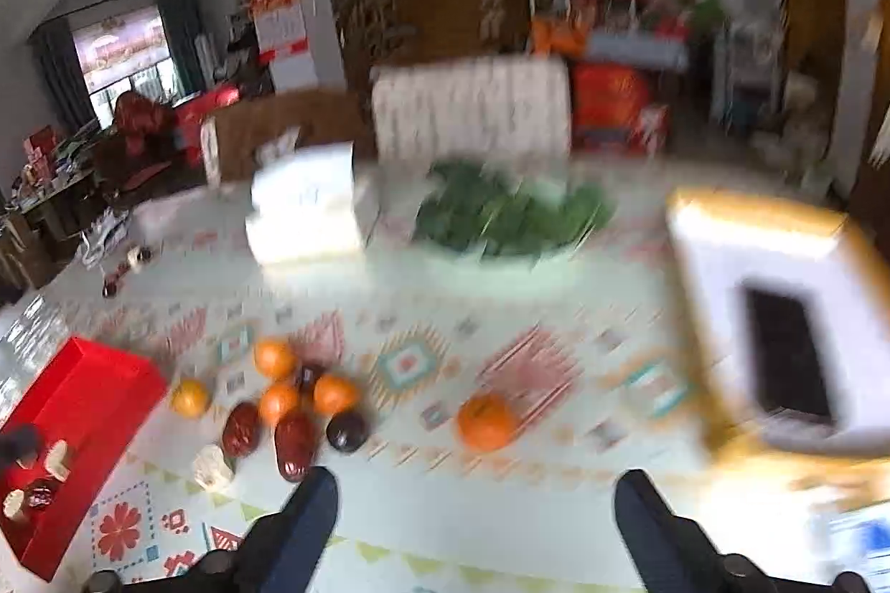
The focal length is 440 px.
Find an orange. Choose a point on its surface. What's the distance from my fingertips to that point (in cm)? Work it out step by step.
Where the fingertips would meet: at (478, 477), depth ≈ 12.9 cm
Orange: at (487, 422), depth ≈ 26.0 cm
Forward = object depth - fingertip depth = 26.0 - 12.9 = 13.1 cm
Right of the fingertips ≈ 0.7 cm
Down from the fingertips ≈ 0.3 cm
Total distance = sqrt(forward^2 + right^2 + down^2) = sqrt(13.1^2 + 0.7^2 + 0.3^2) = 13.1 cm
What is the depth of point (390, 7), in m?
2.891
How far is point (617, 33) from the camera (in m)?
2.000
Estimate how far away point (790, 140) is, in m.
2.263
